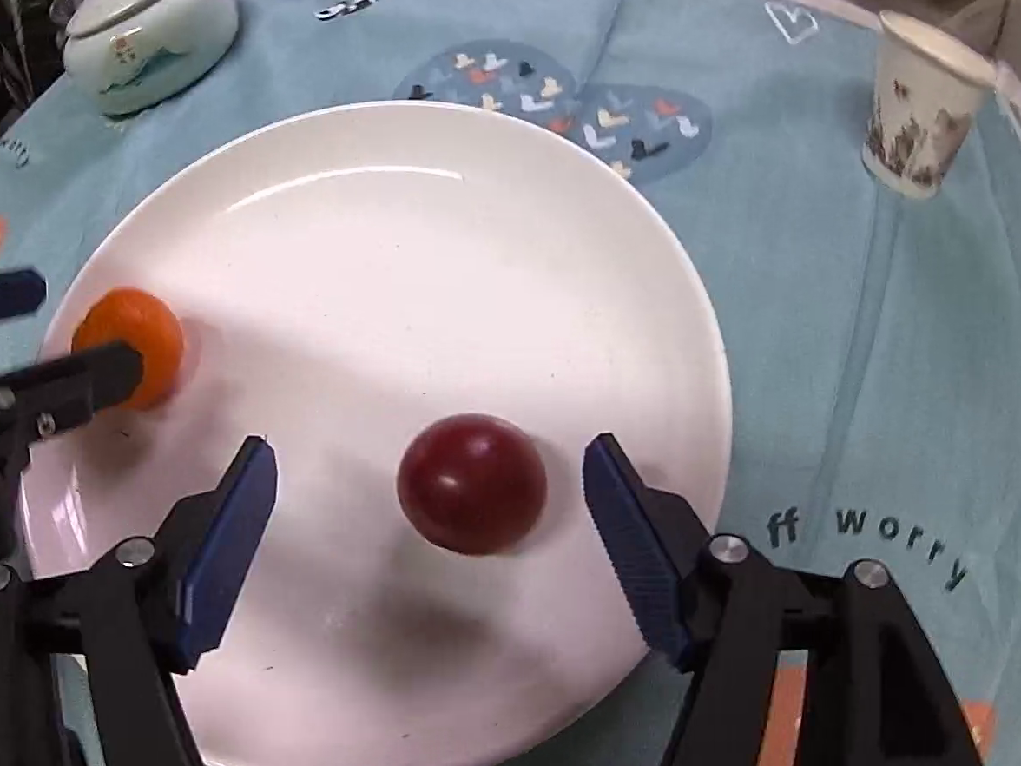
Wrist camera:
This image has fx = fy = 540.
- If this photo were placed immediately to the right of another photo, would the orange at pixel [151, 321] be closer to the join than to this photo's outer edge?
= yes
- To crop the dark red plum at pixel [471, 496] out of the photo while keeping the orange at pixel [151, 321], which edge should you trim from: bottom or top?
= bottom
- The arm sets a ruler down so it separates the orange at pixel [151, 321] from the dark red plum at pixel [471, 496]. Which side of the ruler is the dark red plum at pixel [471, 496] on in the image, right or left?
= right
